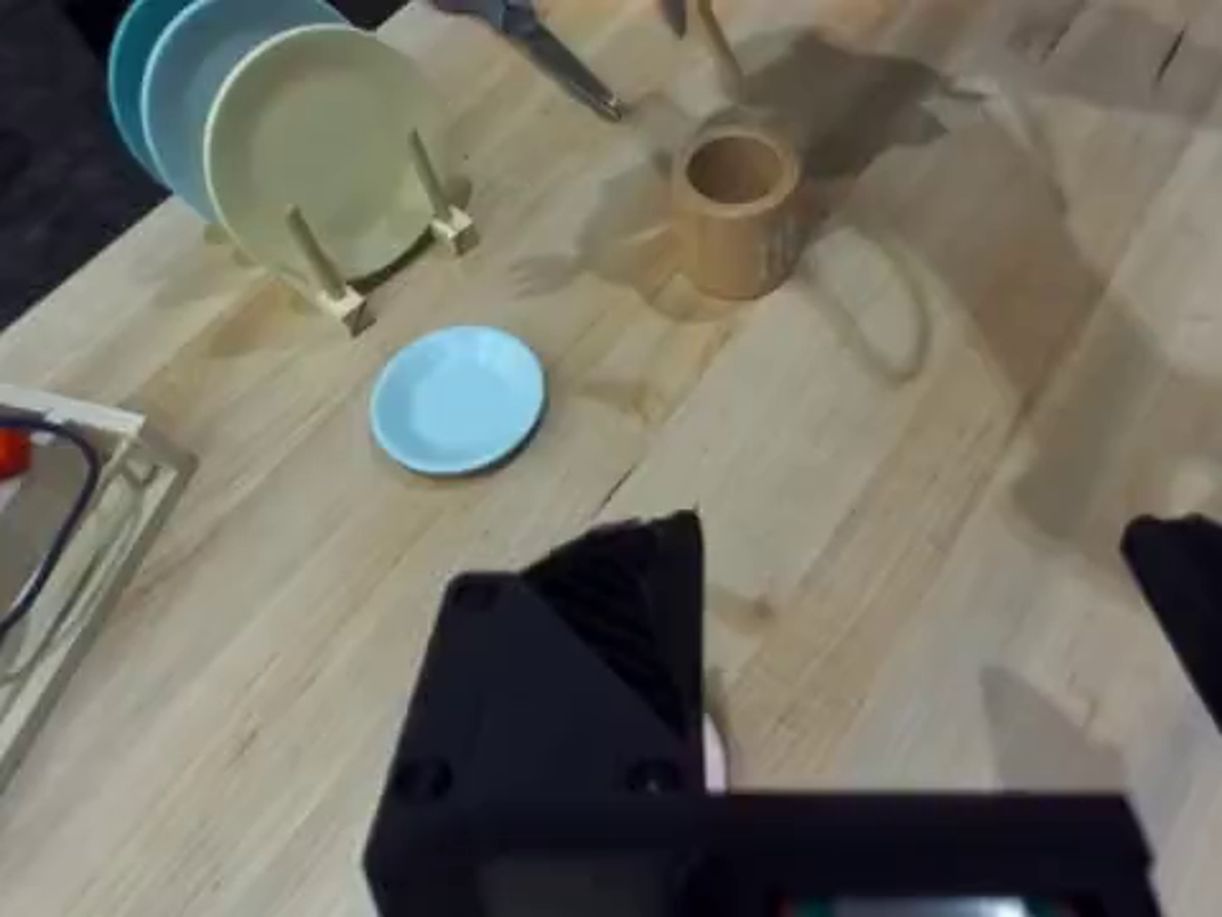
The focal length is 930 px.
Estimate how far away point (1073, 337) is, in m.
0.437
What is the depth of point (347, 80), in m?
0.407
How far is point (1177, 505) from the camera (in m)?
0.393
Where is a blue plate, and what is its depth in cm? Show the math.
Position in the image: (462, 401)
Edge pixels: (370, 402), (546, 402)
Size in the image = 546 - 370 = 176 px
Physical size ~ 8.1 cm
Depth = focal length * physical size / size in the image = 930 * 8.1 / 176 = 42.8 cm
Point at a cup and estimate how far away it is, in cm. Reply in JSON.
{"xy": [737, 210], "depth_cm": 40.7}
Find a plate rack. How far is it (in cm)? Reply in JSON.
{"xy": [339, 299], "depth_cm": 44.5}
